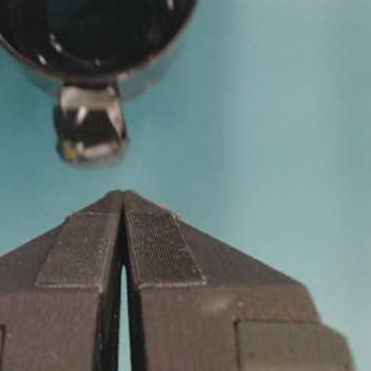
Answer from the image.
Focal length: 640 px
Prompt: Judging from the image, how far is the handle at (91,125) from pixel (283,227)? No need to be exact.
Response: 10 centimetres

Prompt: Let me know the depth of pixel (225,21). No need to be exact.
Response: 26 centimetres

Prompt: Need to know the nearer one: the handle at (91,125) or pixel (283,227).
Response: The handle at (91,125)

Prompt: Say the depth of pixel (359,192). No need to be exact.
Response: 26 centimetres

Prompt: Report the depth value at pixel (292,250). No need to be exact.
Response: 26 centimetres

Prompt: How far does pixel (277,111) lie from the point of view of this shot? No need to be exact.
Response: 26 centimetres

